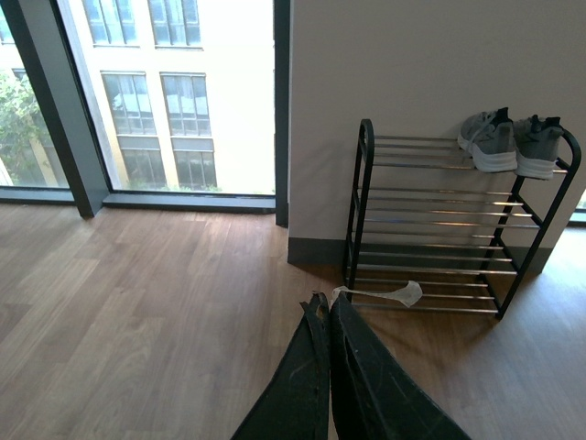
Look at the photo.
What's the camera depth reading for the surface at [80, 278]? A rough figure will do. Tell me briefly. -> I'd estimate 46 inches.
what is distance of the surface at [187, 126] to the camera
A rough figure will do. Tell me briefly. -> I'd estimate 59 inches.
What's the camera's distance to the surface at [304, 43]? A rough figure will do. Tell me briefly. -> The depth is 33 inches.
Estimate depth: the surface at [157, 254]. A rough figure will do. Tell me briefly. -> 51 inches, roughly.
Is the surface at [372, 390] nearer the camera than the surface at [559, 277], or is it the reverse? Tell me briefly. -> Going with the surface at [372, 390].
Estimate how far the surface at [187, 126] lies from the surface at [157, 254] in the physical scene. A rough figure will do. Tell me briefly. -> They're about 22 inches apart.
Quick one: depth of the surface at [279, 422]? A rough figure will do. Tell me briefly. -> Maybe 2 inches.
